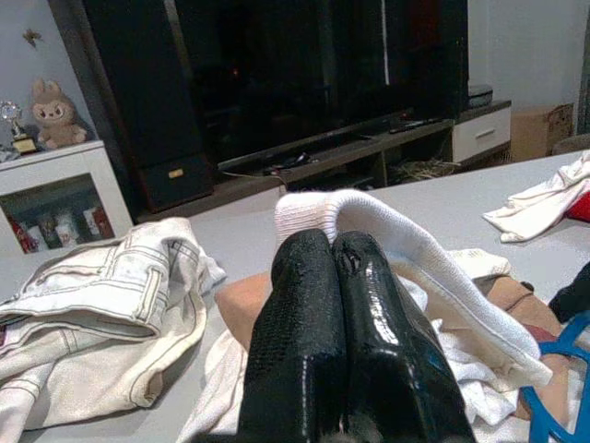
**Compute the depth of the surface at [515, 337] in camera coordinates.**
Roughly 7.2 in from the viewpoint.

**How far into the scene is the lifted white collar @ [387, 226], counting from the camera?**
I'd say 4.8 in.

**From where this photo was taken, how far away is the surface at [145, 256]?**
It's 14.2 in away.

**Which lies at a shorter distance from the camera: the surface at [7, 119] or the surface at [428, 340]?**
Going with the surface at [428, 340].

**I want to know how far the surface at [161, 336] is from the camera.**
13.9 in or so.

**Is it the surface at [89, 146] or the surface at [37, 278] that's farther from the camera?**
The surface at [89, 146] is more distant.

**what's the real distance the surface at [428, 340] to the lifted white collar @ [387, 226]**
About 2.4 in apart.

